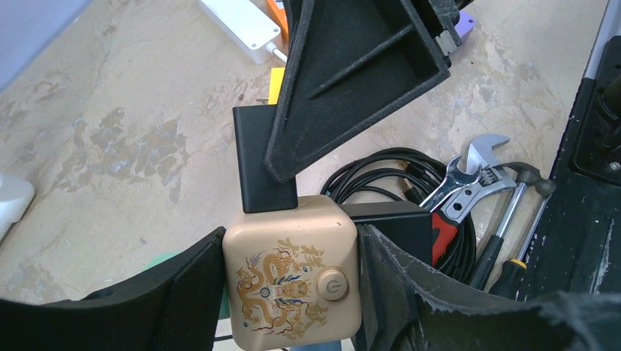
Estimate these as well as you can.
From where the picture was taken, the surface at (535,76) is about thirty-nine centimetres away.
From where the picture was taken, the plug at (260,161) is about fourteen centimetres away.
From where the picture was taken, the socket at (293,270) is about thirteen centimetres away.
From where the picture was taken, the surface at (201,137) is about forty centimetres away.
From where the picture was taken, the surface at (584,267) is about thirty centimetres away.
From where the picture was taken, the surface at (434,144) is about thirty-seven centimetres away.
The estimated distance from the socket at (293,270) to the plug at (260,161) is five centimetres.
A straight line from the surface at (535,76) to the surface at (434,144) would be sixteen centimetres long.
